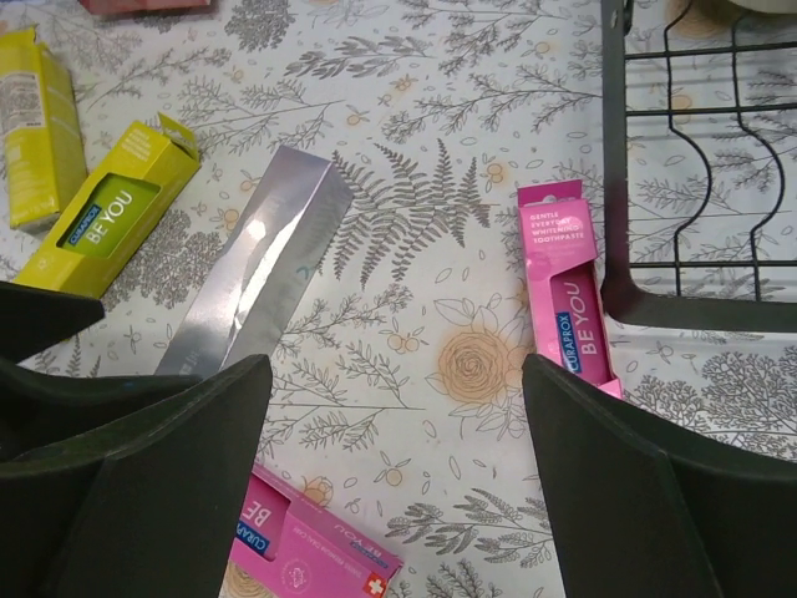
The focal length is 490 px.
Toward the yellow toothpaste box at (42, 143), does the silver toothpaste box at (247, 299) need to move up or down in the image? Return JSON.
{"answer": "up"}

The yellow toothpaste box at (42, 143) is fixed in place; which horizontal direction should the pink box at (557, 233) be shifted to reach it? Return JSON.
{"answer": "left"}

From the camera's view, to reach the yellow toothpaste box at (42, 143), which way must the silver toothpaste box at (247, 299) travel horizontally? Return JSON.
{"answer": "left"}

